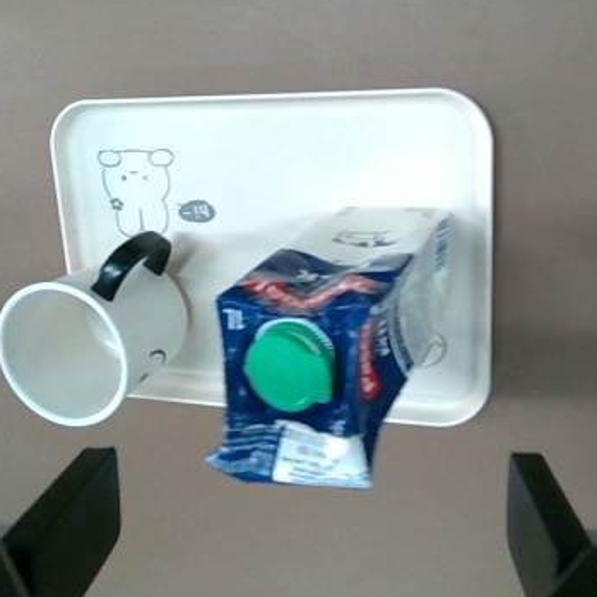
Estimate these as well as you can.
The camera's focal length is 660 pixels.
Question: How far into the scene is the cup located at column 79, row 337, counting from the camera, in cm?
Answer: About 47.1 cm.

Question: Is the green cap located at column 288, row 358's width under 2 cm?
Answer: No.

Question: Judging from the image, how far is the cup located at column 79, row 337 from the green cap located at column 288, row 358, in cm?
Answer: About 29.3 cm.

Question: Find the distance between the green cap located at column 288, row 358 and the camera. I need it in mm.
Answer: About 240 mm.

